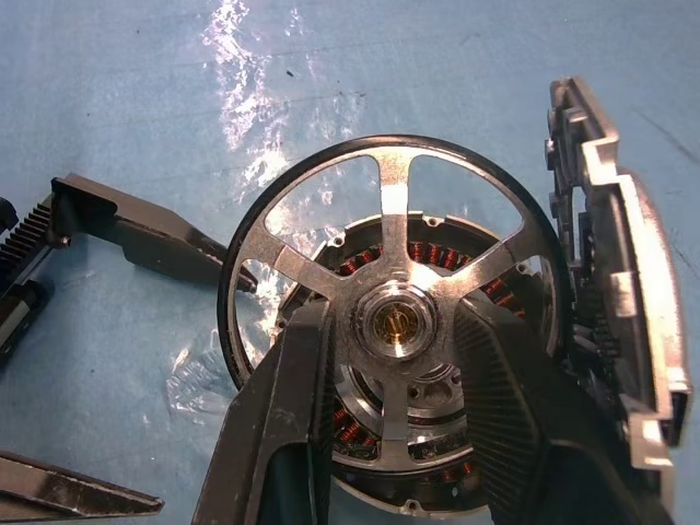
How far off is the lid seen at (625, 295) from whoever took this picture?
=> 0.068 meters.
How far off is the surface at (88, 38) from whoever took this picture?
=> 0.220 meters.
How far off is the surface at (85, 198) from whoever took this picture?
=> 0.156 meters.
